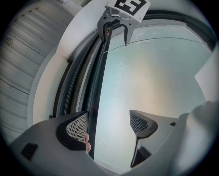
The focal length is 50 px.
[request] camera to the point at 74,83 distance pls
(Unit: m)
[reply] 0.14 m
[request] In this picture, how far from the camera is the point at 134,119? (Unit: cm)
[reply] 7 cm
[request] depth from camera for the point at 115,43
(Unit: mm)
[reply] 276 mm
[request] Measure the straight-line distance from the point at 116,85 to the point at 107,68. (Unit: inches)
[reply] 4 in
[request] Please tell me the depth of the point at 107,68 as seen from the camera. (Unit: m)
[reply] 0.22 m
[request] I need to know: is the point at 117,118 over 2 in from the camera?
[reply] yes
